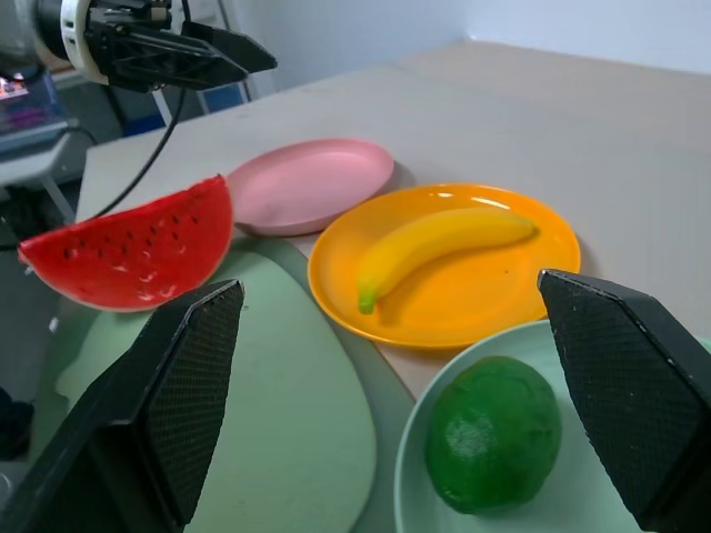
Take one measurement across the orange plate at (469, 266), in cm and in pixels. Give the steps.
Real size ≈ 18.8 cm
Opposite edges: (309, 266), (579, 266)
Apparent size = 579 - 309 = 270 px
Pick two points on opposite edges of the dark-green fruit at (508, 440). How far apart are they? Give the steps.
Real size ≈ 5.2 cm
Opposite edges: (430, 423), (558, 451)
Apparent size = √((558 - 430)² + (451 - 423)²) = 131 px
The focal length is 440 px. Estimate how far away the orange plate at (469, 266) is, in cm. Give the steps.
Distance from the camera = focal length · real size / apparent size = 440 · 18.8 / 270 = 30.6 cm
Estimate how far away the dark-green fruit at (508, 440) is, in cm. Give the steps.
Distance from the camera = focal length · real size / apparent size = 440 · 5.2 / 131 = 17.5 cm
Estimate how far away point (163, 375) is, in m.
0.061
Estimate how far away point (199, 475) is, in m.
0.073
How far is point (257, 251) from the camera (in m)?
0.396
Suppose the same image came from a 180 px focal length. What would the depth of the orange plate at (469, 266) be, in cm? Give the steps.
Distance from the camera = focal length · real size / apparent size = 180 · 18.8 / 270 = 12.5 cm
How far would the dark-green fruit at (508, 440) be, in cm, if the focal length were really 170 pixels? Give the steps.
Distance from the camera = focal length · real size / apparent size = 170 · 5.2 / 131 = 6.7 cm
